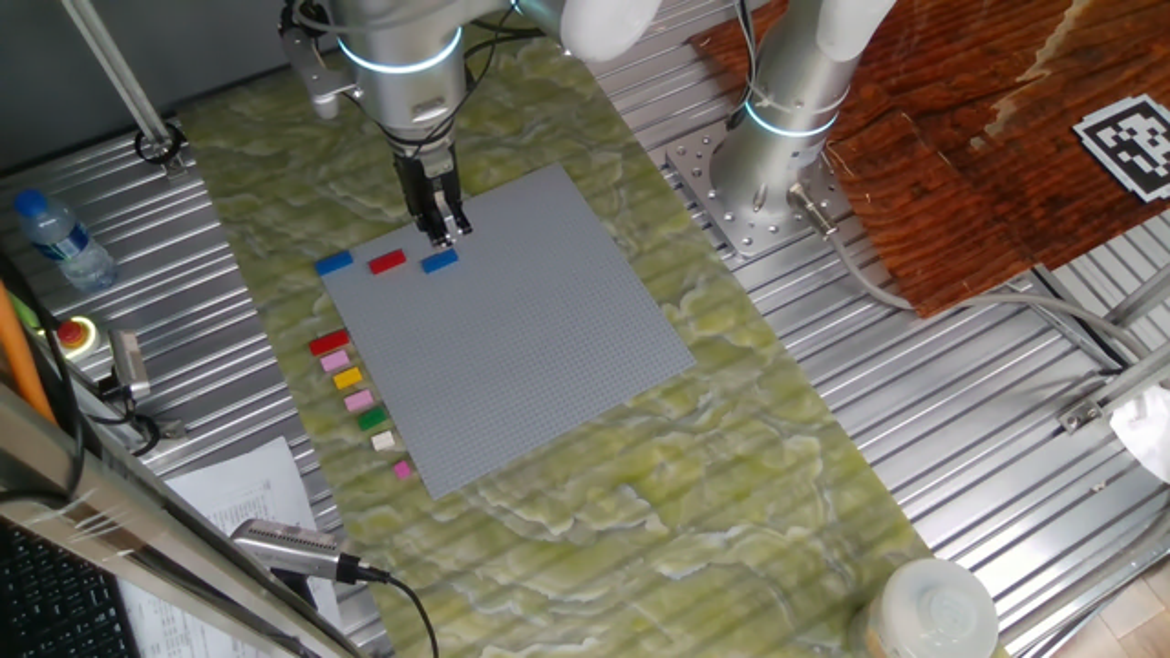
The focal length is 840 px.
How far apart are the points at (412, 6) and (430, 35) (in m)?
0.035
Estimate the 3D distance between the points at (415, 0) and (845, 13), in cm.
48.9
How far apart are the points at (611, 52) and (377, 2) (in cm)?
18.0
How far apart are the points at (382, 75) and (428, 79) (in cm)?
3.7
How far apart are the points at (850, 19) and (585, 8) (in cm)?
41.9
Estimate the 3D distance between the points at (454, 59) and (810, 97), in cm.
49.2
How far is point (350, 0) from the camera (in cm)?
62.5
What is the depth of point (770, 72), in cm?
102.2
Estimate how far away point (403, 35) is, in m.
0.650
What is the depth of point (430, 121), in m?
0.741
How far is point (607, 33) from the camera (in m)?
0.638
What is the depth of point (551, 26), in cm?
64.2
